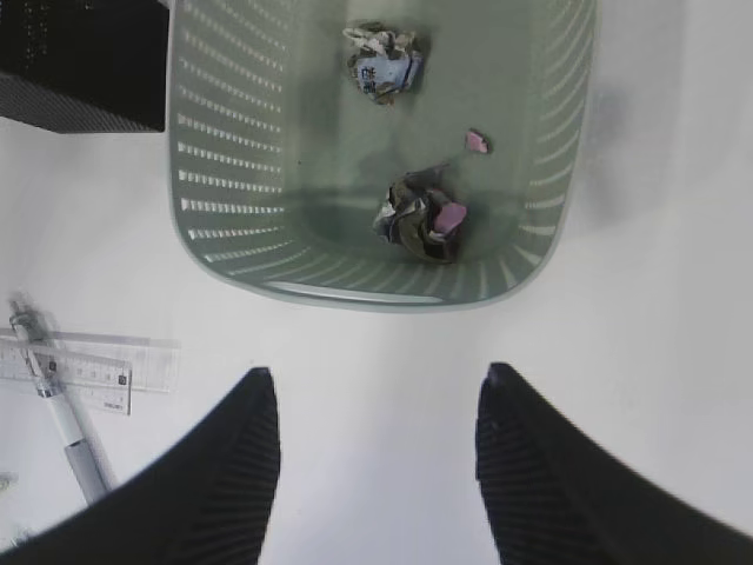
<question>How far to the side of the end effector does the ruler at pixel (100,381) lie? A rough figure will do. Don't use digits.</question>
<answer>left by one hundred fifty-five millimetres</answer>
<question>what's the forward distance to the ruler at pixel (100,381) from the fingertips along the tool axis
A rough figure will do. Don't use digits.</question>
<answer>one hundred eighty-two millimetres</answer>
